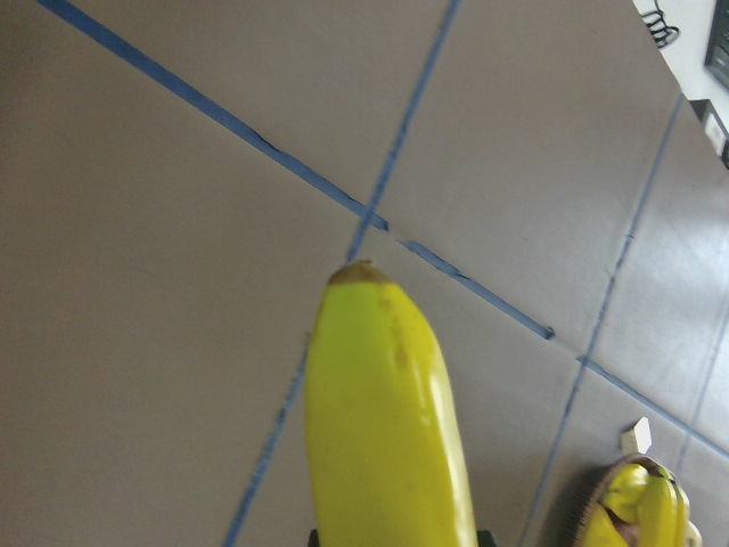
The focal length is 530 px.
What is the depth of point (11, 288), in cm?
29.9
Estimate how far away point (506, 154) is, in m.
0.530
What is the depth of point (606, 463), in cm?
74.9
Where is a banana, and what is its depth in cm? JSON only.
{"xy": [383, 439], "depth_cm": 13.8}
